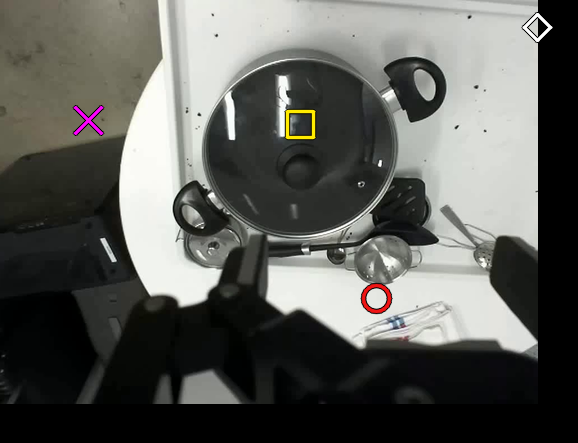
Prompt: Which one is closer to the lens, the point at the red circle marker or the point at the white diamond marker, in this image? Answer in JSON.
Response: {"result": "point at the white diamond marker"}

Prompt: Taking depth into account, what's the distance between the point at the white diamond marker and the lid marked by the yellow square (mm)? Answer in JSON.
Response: {"result_mm": 354}

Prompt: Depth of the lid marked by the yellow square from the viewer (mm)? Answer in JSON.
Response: {"result_mm": 513}

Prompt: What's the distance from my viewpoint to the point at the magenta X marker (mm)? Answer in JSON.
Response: {"result_mm": 1402}

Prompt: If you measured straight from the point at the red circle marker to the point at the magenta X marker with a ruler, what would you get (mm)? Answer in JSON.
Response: {"result_mm": 1107}

